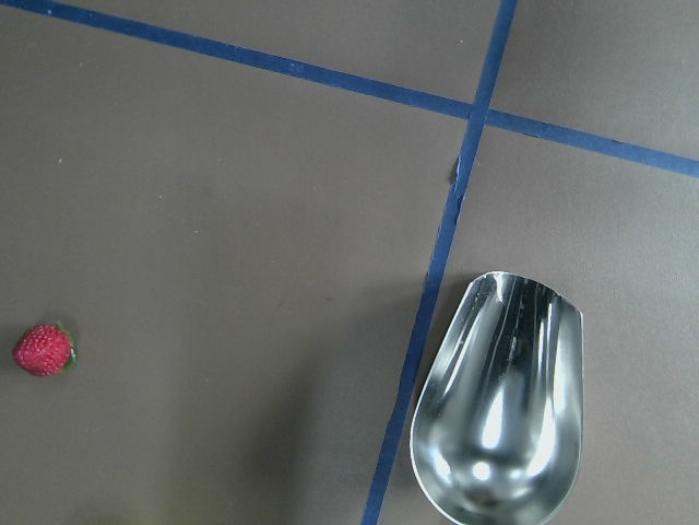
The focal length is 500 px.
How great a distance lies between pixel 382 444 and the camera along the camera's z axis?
1.080 ft

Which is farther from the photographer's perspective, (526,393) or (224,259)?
(224,259)

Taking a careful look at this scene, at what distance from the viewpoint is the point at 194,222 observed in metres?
0.33

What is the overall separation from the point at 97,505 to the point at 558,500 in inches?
11.62

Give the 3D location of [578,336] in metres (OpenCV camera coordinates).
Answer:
(0.137, 0.045, 0.304)

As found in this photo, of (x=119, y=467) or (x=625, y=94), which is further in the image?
(x=119, y=467)

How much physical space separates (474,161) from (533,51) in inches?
3.03

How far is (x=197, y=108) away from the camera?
326mm

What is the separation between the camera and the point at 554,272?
320 millimetres

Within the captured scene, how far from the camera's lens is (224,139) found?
1.070ft

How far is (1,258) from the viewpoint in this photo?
0.34m

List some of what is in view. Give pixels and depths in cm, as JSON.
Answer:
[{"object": "strawberry", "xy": [44, 350], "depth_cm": 31.1}, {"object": "metal scoop", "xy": [497, 406], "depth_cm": 30.4}]

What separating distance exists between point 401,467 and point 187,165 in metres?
0.24

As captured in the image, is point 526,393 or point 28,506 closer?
point 526,393

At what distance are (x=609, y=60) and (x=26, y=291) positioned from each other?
0.41m

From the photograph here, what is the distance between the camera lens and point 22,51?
1.083ft

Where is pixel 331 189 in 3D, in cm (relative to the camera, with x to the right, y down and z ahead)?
(-1.2, -4.6, 32.4)

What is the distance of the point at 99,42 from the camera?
328 millimetres
